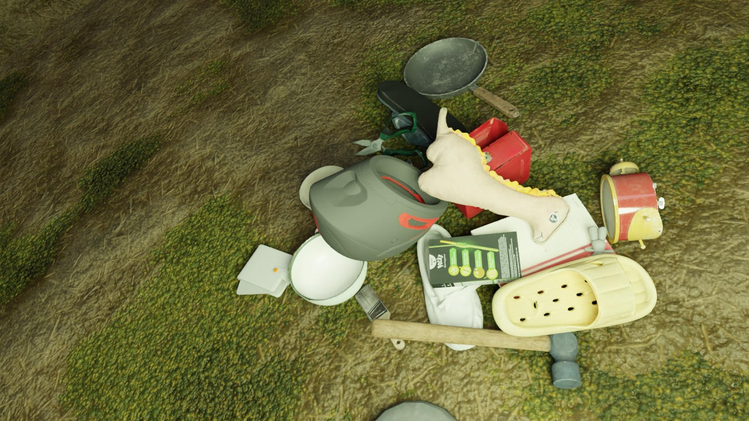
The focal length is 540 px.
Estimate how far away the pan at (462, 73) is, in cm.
124.9
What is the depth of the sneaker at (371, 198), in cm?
110.5
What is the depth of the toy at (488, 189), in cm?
91.8
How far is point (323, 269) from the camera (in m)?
0.998
